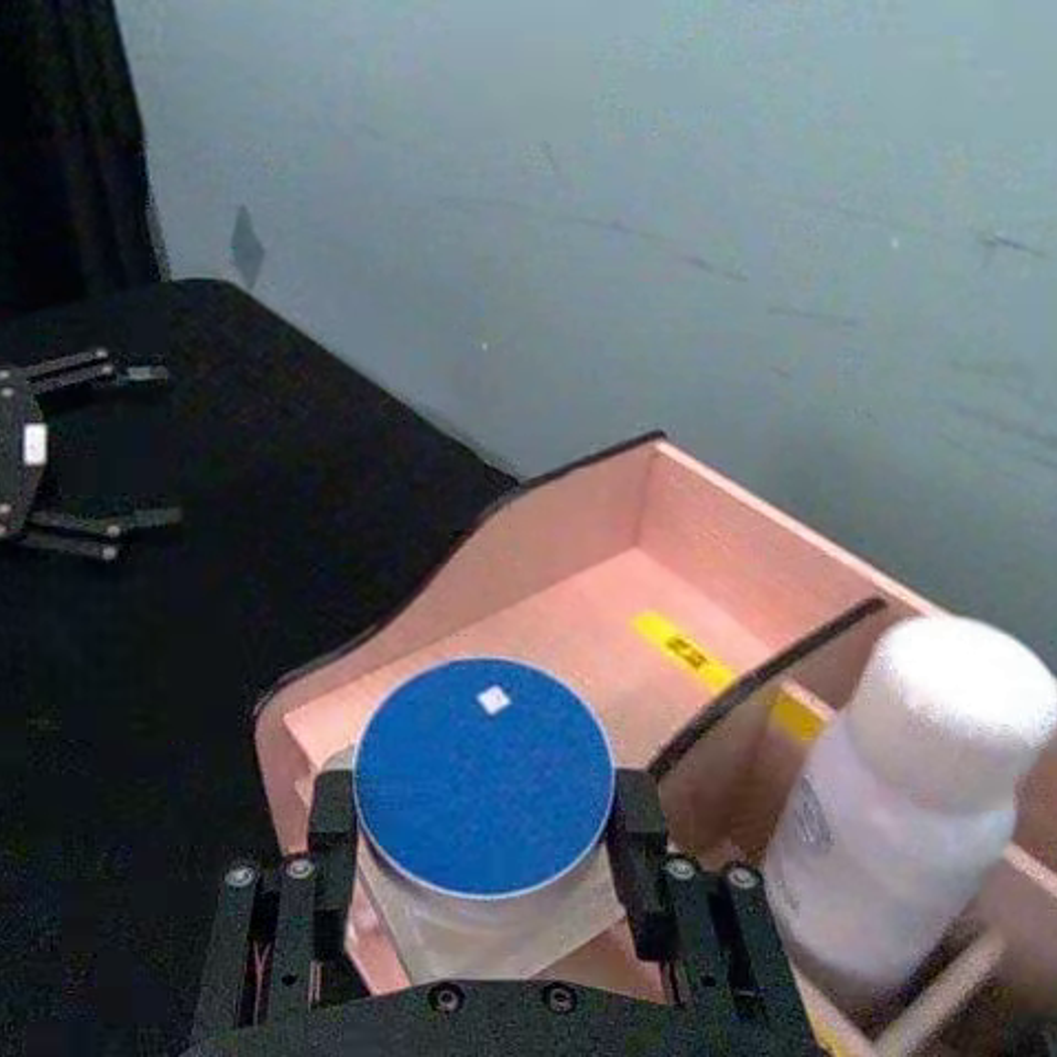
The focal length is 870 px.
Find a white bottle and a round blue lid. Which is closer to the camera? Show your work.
White bottle: pixel (897, 824), depth ~ 18.6 cm
Round blue lid: pixel (485, 776), depth ~ 15.3 cm
Depths: 15.3 < 18.6
Closer to the camera: round blue lid
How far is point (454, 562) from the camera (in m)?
0.319
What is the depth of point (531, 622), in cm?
34.5
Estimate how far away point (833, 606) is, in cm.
30.0
